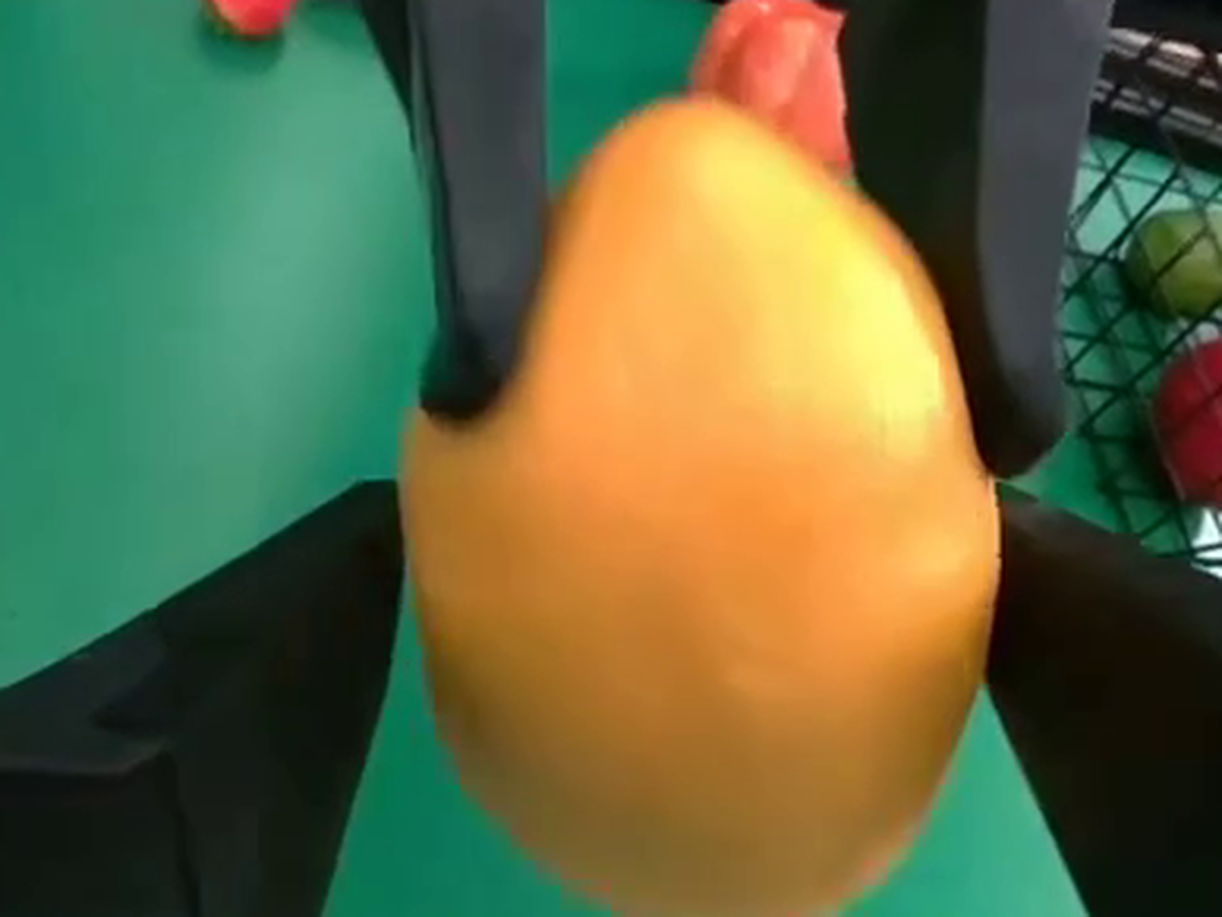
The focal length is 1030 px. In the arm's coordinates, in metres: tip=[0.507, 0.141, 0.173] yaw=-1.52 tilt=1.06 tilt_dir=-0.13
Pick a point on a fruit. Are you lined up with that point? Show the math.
Fruit: pixel (688, 559)
Where the gripper would land if lowered straight down: (703, 536)
Error right in the picture ≈ -0.012 m
Error up in the picture ≈ -0.016 m
Picture right, in the arm's axes = (cos(yaw), sin(yaw)) = (cos(-1.52), sin(-1.52)) = (0.051, -0.999)
Picture up, in the arm's axes = (-sin(yaw), cos(yaw)) = (0.999, 0.051)
Move = error right × picture right + error up × picture up = -0.012 × (0.051, -0.999) + (-0.016) × (0.999, 0.051) = (-0.017, 0.011) m
New position = tip + move = (0.507, 0.141) + (-0.017, 0.011) = (0.490, 0.152) m
Distance to move = √((-0.017)² + 0.011²) = 0.02025 m
Lined up (within 0.02 m)? 0.02025 ≥ 0.02, so no
